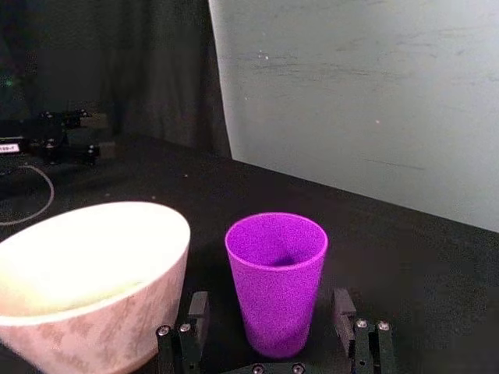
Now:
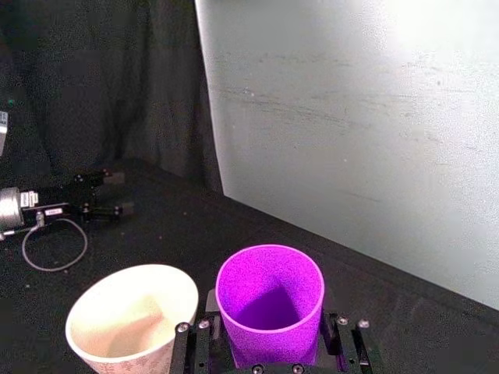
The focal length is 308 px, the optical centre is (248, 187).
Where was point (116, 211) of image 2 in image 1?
[90, 150]
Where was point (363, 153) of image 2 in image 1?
[401, 111]
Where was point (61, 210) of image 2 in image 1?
[17, 147]
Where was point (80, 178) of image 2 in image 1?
[49, 115]
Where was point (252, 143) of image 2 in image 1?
[266, 115]
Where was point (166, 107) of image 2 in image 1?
[170, 76]
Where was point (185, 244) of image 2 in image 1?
[184, 203]
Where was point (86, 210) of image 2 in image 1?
[49, 146]
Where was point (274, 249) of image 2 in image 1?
moved
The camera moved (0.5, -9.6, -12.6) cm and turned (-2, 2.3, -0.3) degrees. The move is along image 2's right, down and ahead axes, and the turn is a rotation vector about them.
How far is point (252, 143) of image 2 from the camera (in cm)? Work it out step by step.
Match in image 1: (266, 115)
Lens distortion: small
Corrected for the turn = (266, 115) rotated by (2, -2.3, 0.3) degrees = (254, 104)
Parallax in y = 104 - 143 = -39 px
Pixels from centre = 104 - 187 = -83 px
Depth = (focal length * move down - pixels from centre * move ahead) / parallax = (308 * (-9.6) - (-83) * (-12.6)) / (-39) = (-2956.8 - 1045.8) / (-39) = -4002.6 / (-39) = 102.6 cm
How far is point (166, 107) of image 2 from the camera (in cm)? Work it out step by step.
Match in image 1: (170, 76)
Lens distortion: small
Corrected for the turn = (170, 76) rotated by (2, -2.3, 0.3) degrees = (156, 62)
Parallax in y = 62 - 107 = -45 px
Pixels from centre = 62 - 187 = -125 px
Depth = (focal length * move down - pixels from centre * move ahead) / parallax = (308 * (-9.6) - (-125) * (-12.6)) / (-45) = (-2956.8 - 1575) / (-45) = -4531.8 / (-45) = 100.7 cm
